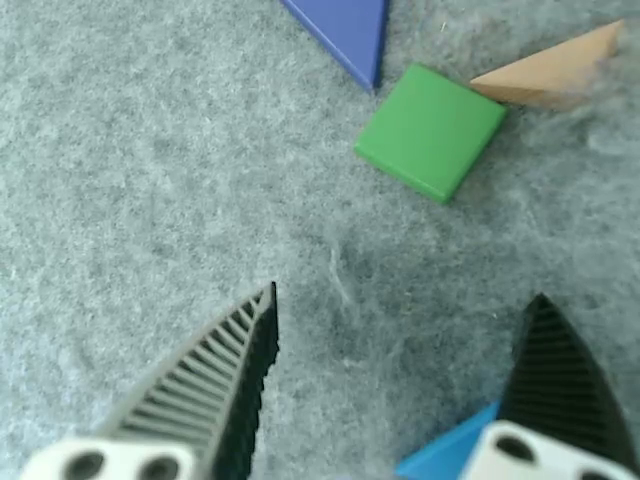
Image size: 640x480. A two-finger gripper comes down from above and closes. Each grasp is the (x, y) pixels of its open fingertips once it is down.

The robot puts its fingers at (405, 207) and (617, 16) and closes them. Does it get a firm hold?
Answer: Yes

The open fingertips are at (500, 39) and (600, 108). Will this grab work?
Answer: Yes

